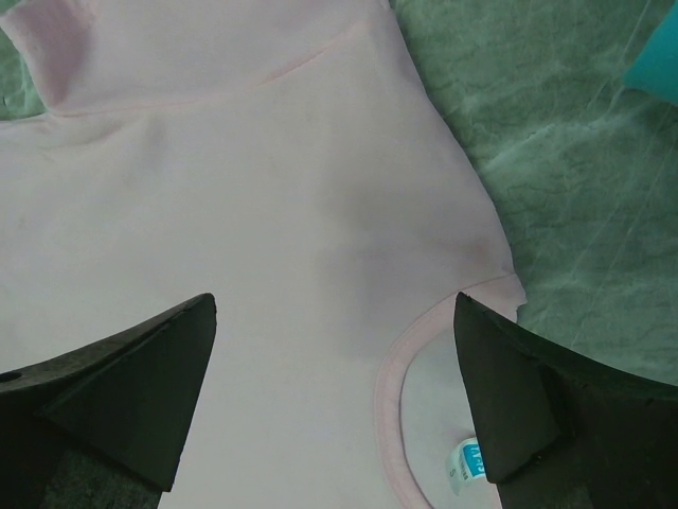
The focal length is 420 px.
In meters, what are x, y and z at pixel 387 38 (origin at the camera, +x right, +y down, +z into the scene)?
(0.017, -0.093, 0.180)

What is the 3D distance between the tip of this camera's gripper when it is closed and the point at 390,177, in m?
0.076

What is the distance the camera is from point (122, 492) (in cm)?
9.0

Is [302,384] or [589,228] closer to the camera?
[589,228]

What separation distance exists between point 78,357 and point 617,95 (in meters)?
0.203

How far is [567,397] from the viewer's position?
0.233 feet

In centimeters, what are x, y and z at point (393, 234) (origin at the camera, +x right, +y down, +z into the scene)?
(2.2, -0.8, 20.4)

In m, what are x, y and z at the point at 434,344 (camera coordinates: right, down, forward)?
(0.045, 0.047, 0.214)

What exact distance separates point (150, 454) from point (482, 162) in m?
0.164

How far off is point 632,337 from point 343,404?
150mm

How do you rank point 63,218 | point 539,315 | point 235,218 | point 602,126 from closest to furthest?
1. point 602,126
2. point 539,315
3. point 235,218
4. point 63,218

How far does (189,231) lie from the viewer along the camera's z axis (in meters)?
0.230

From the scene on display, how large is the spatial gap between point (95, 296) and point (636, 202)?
296 mm

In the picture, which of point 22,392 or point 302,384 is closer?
point 22,392

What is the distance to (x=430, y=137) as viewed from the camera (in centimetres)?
18.7

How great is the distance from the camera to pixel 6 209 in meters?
0.257

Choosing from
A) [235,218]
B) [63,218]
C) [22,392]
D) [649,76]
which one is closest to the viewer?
[22,392]

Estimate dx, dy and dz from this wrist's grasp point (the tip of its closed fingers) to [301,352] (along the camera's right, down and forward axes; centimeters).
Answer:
(-2.1, 3.8, 8.5)

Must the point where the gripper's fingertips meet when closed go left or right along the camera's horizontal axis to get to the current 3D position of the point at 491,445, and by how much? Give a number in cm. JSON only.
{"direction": "right", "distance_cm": 4.3}

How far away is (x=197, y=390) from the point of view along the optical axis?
133 millimetres

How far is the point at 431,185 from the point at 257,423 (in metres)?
0.177

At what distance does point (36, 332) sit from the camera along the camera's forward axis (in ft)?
0.918

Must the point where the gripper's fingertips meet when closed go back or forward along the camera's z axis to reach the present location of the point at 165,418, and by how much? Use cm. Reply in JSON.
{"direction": "back", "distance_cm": 4.0}

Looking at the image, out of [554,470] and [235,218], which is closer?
[554,470]

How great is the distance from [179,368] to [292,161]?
118 millimetres

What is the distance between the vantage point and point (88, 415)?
7.8cm

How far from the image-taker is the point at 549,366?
0.083 m
